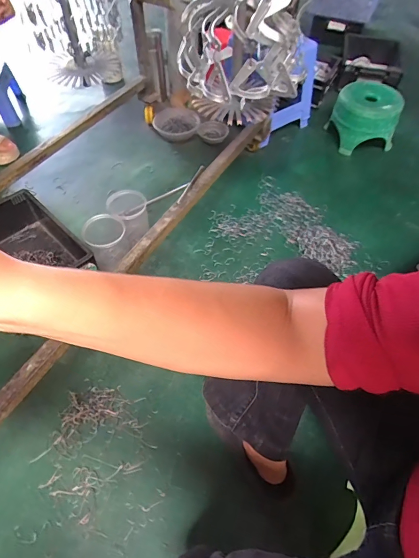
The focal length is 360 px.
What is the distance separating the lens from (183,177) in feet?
4.049

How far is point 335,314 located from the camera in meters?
0.252

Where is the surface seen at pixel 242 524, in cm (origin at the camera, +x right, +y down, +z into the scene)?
(5.9, 44.1, 63.9)

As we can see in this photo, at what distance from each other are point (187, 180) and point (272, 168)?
312 millimetres

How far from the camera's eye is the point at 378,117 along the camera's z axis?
4.032 ft

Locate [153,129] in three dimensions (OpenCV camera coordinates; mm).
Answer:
(-213, -573, 1364)

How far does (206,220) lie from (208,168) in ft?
0.570

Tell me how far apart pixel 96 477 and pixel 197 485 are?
19.5 centimetres

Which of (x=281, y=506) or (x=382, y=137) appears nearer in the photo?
(x=281, y=506)

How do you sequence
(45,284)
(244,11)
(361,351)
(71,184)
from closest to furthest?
(45,284), (361,351), (244,11), (71,184)

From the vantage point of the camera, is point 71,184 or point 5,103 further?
point 5,103

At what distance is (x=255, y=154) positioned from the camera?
4.216 feet

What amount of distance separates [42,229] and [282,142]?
3.001 ft

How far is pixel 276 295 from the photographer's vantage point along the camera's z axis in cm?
29.4

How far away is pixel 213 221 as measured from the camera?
3.584ft

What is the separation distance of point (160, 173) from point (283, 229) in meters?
0.481

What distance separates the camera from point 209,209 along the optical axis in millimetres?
1120

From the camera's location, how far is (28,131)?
4.695ft

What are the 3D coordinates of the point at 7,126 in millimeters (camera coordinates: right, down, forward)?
(-782, -590, 1377)

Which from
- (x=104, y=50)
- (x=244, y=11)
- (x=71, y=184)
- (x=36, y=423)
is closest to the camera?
(x=36, y=423)

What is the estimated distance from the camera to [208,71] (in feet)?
2.526

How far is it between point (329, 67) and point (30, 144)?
52.31 inches

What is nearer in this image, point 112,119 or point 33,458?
point 33,458
